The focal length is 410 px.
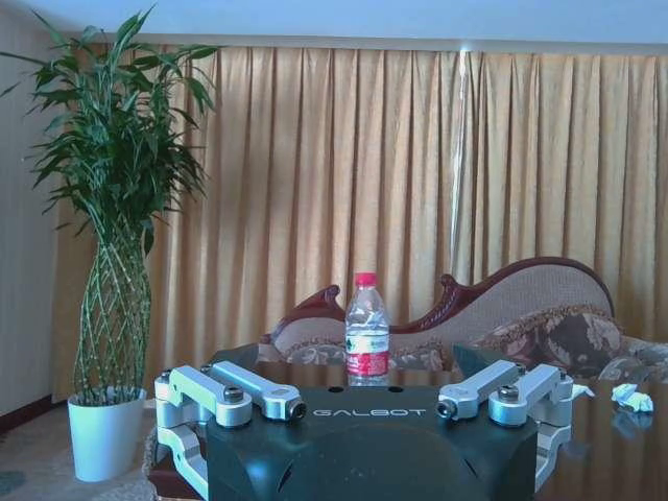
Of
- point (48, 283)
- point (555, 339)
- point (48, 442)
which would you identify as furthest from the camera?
point (48, 283)

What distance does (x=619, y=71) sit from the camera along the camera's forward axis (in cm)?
256.7

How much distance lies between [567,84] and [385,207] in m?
1.385

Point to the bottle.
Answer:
(366, 330)

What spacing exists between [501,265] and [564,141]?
87.6 cm

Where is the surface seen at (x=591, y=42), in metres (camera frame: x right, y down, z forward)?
(1.453, -1.222, 2.330)

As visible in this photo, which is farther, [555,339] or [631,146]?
[631,146]

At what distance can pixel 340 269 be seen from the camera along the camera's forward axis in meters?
2.574

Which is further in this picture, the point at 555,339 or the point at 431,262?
the point at 431,262

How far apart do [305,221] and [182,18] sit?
1312 mm

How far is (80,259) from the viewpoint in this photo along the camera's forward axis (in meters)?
2.594

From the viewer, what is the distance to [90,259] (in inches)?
100.55

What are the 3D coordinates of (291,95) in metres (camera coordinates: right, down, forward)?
(-0.284, -1.017, 2.598)

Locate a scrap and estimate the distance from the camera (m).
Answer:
(633, 397), 0.666 m

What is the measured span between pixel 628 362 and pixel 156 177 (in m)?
2.031

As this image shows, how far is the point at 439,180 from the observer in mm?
2561

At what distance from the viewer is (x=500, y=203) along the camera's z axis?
257.0cm

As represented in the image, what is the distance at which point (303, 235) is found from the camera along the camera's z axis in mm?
2606

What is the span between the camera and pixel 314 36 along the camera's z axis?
7.773 ft
